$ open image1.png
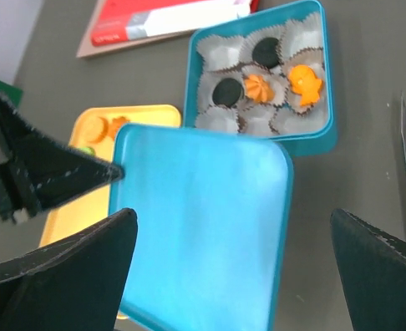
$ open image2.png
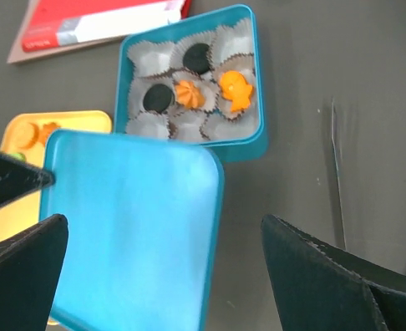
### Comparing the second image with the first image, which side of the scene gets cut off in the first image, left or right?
Right.

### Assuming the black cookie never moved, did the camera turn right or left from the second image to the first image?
Left.

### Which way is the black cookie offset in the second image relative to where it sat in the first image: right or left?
Left.

